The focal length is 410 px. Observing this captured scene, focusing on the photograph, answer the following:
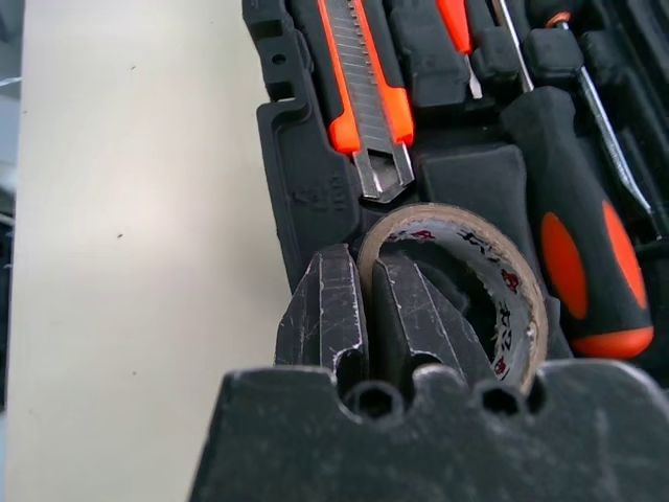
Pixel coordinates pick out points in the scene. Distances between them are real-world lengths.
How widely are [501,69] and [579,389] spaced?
12.6 centimetres

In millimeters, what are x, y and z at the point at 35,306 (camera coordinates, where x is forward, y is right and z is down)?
(137, -99, 20)

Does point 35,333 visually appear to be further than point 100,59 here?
No

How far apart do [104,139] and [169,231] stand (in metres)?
0.048

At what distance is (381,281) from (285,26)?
0.333ft

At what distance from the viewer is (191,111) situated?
16.4 centimetres

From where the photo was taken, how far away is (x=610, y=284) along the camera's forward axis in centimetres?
11.8

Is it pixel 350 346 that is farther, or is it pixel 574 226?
pixel 574 226

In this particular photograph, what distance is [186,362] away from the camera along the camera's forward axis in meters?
0.133

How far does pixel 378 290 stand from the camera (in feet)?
0.295

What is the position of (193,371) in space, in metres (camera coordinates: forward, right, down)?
(0.132, -0.044, 0.040)

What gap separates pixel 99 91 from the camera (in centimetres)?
16.6

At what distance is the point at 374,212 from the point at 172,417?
3.52 inches

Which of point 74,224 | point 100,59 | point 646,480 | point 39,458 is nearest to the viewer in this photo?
point 646,480

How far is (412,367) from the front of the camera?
0.063 metres

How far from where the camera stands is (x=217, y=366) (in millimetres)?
133

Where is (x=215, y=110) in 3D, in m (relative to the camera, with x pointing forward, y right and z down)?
(0.165, -0.046, -0.055)

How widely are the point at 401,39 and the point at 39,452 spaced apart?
7.07 inches

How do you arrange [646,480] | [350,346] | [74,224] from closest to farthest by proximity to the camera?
[646,480], [350,346], [74,224]

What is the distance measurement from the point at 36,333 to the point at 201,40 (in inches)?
5.12

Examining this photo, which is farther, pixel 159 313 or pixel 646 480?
pixel 159 313

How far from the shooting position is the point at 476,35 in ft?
0.501

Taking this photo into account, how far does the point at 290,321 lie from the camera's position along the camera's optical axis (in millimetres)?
73
